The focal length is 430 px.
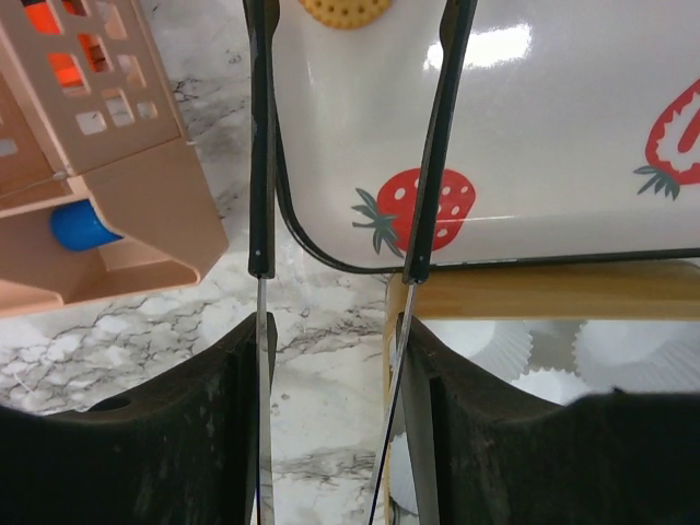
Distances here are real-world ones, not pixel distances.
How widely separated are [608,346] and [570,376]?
0.115ft

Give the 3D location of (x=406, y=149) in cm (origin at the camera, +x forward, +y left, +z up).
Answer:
(21.7, -2.7, 5.9)

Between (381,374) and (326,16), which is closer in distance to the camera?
(326,16)

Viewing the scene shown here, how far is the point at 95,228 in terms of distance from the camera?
0.222 metres

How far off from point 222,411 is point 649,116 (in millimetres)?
226

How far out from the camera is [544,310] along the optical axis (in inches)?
7.68

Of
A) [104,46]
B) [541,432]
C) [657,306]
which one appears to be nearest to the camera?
[541,432]

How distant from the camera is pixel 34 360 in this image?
1.005 ft

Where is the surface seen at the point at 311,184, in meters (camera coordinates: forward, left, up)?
(0.226, 0.022, 0.043)

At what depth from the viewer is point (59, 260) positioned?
0.749ft

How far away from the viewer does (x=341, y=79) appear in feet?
0.673

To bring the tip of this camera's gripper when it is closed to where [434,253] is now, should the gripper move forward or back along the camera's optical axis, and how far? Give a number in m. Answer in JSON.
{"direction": "forward", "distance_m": 0.081}

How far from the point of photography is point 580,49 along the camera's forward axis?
19.2cm

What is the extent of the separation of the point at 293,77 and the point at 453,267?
124 millimetres

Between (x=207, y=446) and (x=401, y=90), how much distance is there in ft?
0.591

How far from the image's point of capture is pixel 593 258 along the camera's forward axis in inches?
8.58

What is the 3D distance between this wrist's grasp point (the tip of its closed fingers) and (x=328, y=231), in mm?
94

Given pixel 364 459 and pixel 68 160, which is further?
pixel 364 459

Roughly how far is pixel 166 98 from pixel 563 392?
267 millimetres

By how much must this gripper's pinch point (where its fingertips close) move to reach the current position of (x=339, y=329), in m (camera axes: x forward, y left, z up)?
(0.124, 0.003, -0.021)

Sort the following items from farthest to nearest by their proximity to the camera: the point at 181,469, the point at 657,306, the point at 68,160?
the point at 657,306
the point at 68,160
the point at 181,469

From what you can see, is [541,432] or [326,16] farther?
[326,16]

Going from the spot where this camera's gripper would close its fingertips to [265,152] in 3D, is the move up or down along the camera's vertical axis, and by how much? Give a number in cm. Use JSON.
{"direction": "up", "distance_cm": 5.0}

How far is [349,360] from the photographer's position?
28.3 cm

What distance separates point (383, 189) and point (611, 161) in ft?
0.376

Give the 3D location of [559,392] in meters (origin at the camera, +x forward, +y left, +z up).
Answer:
(0.245, -0.119, -0.073)

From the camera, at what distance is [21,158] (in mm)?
220
